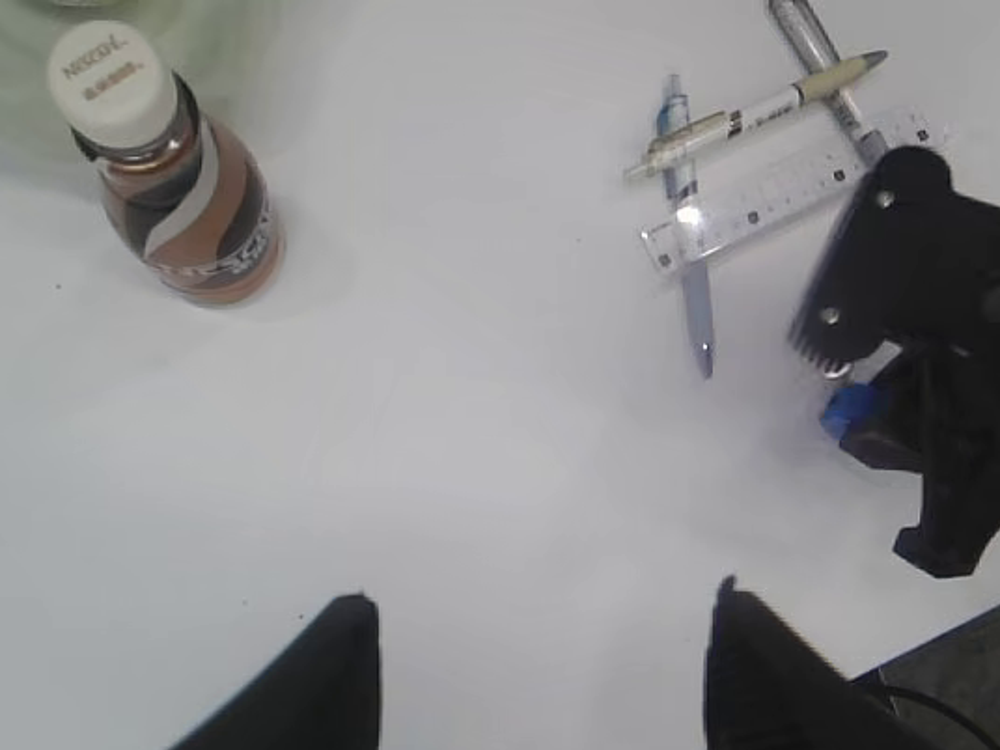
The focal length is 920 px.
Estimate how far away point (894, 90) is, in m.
0.471
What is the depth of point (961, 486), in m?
0.301
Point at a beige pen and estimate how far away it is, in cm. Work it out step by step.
Position in the image: (681, 144)
Edge pixels: (629, 168), (885, 54)
Span in the image = sqrt((885 - 629)**2 + (168 - 54)**2) = 280 px
Physical span ~ 13.6 cm
Depth = focal length * physical span / span in the image = 920 * 13.6 / 280 = 44.7 cm
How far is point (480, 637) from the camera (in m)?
0.414
